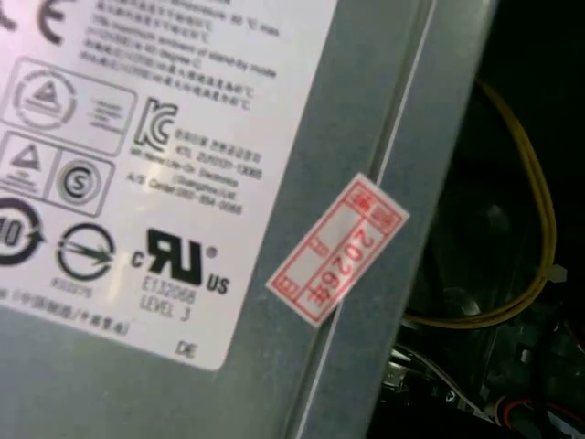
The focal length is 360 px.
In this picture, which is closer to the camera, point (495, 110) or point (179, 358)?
point (179, 358)

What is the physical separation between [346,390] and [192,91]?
0.04 metres

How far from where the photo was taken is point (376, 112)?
38 mm

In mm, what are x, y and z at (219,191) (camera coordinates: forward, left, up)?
(37, 8, 3)

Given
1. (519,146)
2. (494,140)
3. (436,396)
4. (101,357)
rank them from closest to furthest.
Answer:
(101,357) → (519,146) → (494,140) → (436,396)

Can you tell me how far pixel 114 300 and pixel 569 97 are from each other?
133mm

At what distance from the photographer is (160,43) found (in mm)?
38

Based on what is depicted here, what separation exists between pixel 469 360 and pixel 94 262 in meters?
0.20

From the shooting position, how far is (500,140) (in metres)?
0.15

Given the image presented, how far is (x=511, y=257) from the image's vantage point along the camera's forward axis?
191 millimetres

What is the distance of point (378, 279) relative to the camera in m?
0.04

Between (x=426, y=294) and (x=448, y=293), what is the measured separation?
1.2 centimetres

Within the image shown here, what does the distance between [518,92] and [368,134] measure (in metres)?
0.10

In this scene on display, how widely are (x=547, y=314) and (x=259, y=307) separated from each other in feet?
0.66

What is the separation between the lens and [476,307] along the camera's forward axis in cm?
19.1

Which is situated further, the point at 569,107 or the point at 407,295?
the point at 569,107

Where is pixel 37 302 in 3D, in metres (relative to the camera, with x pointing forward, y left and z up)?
(0.037, 0.026, -0.008)

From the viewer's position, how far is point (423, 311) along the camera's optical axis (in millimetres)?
190

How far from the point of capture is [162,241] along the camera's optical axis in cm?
3.7

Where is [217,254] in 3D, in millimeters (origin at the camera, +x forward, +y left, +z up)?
(37, 8, -3)

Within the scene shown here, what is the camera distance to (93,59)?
3.8cm

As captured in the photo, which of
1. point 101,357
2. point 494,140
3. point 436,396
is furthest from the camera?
point 436,396
